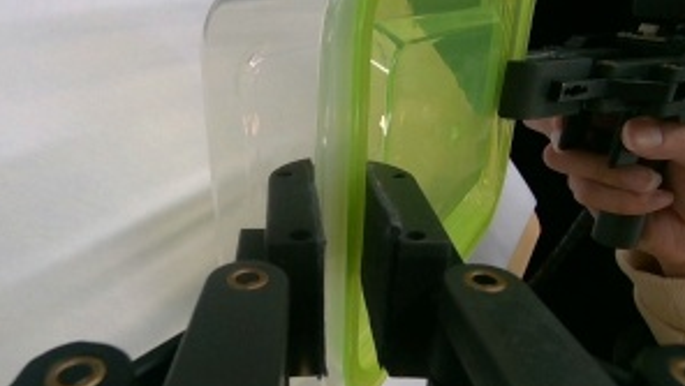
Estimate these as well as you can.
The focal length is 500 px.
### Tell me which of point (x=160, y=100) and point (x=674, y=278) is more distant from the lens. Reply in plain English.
I'd go with point (x=674, y=278).

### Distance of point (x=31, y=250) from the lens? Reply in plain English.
14.8 cm.

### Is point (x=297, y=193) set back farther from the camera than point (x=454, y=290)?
Yep.

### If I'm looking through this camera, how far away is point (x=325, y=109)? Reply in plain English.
Point (x=325, y=109) sits about 10.4 cm away.

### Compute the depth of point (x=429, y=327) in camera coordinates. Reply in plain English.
Approximately 8.5 cm.

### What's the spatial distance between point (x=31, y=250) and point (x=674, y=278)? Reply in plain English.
My estimate is 37.4 cm.

